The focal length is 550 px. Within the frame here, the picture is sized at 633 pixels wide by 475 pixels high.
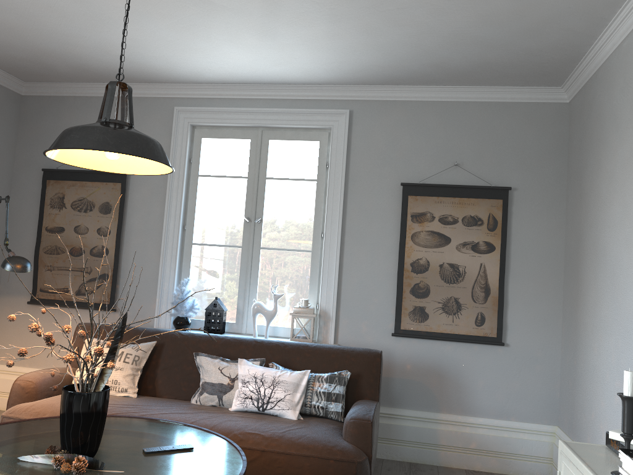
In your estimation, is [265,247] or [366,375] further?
[265,247]

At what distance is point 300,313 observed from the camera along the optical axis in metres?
3.98

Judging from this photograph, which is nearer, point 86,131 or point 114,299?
point 86,131

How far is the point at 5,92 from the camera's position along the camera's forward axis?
15.0ft

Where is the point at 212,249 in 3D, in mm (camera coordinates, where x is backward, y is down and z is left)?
(-4386, 125, 828)

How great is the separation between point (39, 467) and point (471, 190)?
10.3ft

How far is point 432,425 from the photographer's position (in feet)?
12.8

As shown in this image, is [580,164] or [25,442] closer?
[25,442]

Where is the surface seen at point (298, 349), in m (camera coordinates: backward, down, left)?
(-3.56, 0.75, 0.11)

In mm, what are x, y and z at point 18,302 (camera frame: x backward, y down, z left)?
(-4584, 575, 2494)

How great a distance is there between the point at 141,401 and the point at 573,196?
10.2 ft

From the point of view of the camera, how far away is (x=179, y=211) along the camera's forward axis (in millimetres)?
4400

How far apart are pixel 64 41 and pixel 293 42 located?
1599mm

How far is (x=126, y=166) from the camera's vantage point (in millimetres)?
2469

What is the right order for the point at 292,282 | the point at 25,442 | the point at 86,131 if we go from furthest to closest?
the point at 292,282 → the point at 25,442 → the point at 86,131

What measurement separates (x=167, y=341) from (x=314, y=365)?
40.1 inches

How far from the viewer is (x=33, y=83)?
4.67 m

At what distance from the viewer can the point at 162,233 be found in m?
4.42

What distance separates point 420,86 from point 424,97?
0.10m

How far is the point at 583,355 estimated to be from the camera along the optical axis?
3337 millimetres

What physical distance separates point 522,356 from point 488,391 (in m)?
0.35

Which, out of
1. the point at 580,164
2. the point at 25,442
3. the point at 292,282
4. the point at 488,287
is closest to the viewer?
the point at 25,442

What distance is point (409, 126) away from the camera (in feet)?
13.7
